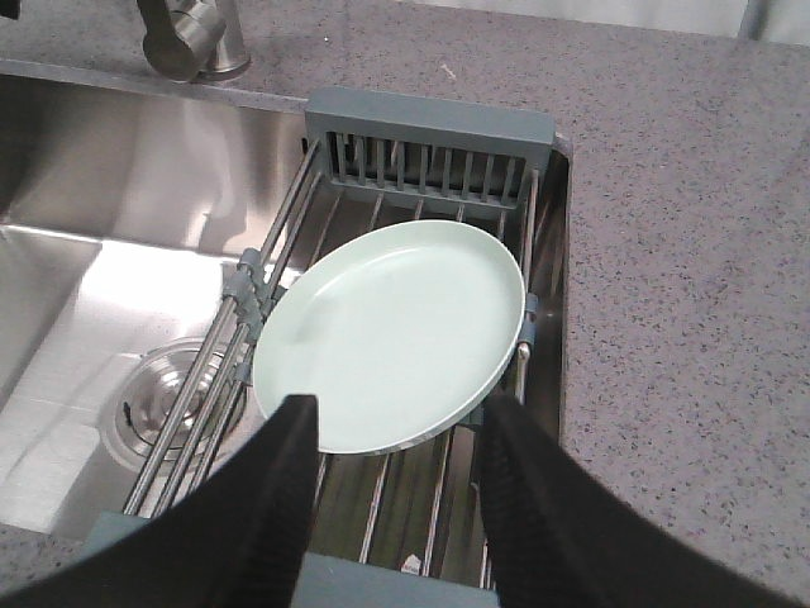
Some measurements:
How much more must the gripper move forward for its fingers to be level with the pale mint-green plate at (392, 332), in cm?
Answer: 24.4 cm.
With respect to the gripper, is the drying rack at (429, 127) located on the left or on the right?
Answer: Right.
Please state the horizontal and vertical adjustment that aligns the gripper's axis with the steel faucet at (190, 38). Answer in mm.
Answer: 142 mm left, 70 mm up.
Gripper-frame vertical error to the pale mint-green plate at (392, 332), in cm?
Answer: 9.7 cm down.
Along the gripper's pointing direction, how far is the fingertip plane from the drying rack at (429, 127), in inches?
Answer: 14.0 in.
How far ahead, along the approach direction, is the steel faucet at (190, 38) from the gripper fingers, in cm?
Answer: 35.8 cm.
